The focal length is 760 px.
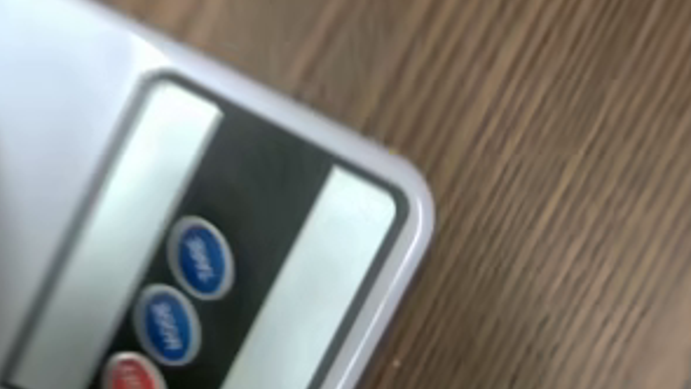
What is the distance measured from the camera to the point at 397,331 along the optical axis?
16.4 cm

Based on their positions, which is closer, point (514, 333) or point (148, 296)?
point (148, 296)

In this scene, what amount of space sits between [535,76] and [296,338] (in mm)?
74

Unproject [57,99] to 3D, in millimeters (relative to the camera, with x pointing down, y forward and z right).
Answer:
(-18, 137, -54)

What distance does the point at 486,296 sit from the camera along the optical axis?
6.51 inches

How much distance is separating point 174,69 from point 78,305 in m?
0.048

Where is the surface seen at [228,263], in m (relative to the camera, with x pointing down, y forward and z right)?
(0.013, 0.143, -0.023)

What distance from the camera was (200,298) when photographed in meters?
0.143

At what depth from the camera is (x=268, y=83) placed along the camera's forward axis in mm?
161

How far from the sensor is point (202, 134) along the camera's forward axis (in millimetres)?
141

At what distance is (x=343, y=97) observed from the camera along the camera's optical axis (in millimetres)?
162

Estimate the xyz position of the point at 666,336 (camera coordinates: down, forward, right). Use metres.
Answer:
(0.030, 0.168, 0.066)

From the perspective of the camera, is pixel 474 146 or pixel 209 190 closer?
pixel 209 190

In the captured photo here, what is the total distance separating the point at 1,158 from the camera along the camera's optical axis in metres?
0.136

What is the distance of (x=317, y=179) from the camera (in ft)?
0.476

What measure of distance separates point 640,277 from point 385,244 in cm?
5.7

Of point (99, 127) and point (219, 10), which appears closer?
point (99, 127)

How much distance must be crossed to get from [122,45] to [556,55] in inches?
3.50

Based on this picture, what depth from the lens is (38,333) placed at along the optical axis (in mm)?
138

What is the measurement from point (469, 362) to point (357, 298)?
0.109 feet

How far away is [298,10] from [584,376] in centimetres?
9.7
